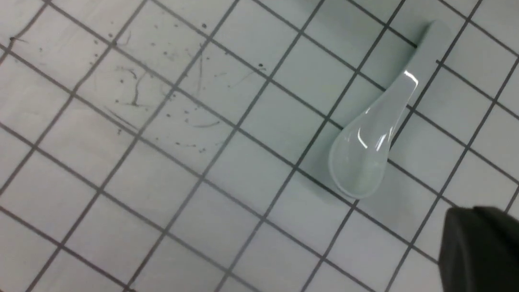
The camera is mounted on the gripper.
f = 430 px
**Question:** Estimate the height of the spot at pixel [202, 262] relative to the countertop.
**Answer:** About 0.000 m

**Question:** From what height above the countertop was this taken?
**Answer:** About 0.295 m

